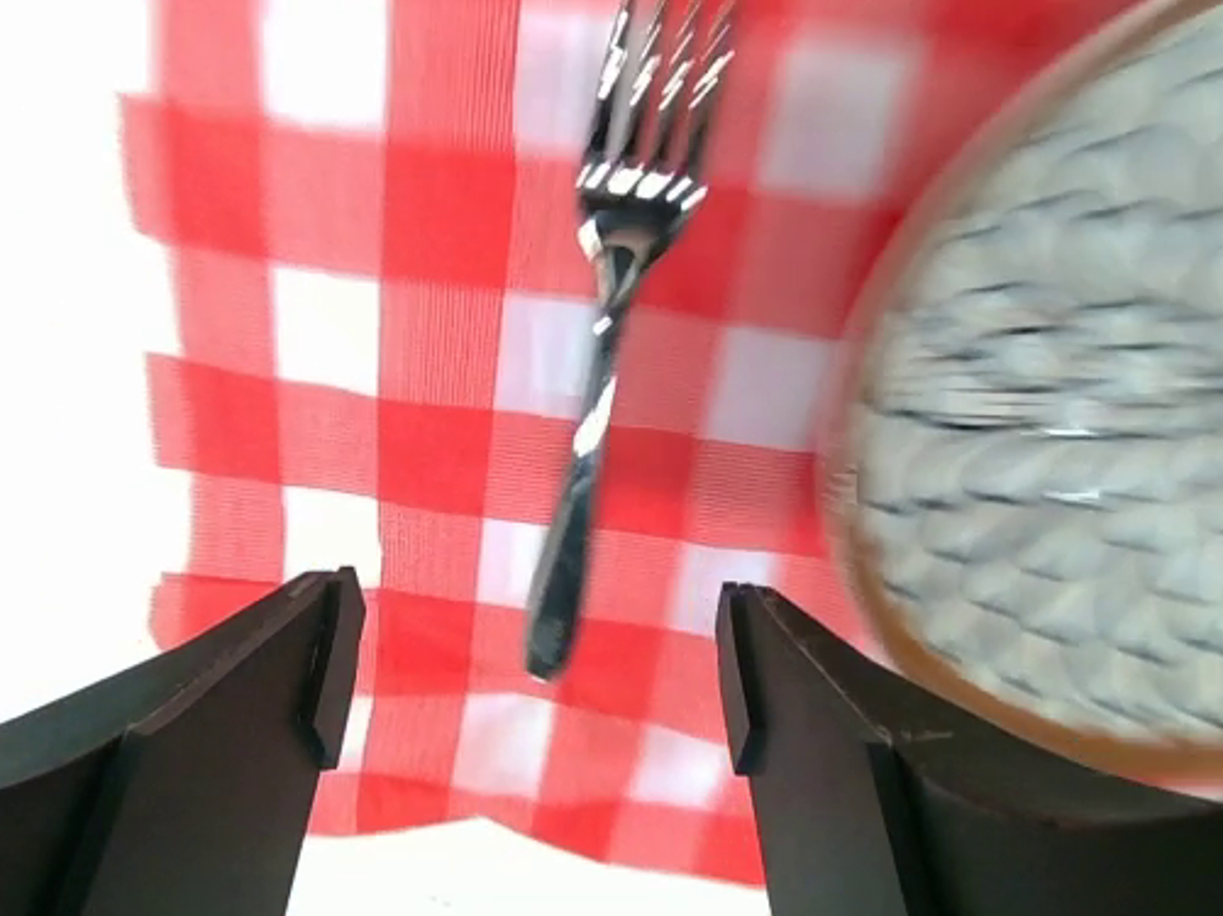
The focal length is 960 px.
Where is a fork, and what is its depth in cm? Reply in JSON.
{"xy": [638, 184], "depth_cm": 21.9}
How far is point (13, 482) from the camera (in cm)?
27.3
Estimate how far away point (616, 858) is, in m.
0.321
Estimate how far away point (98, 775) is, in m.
0.077
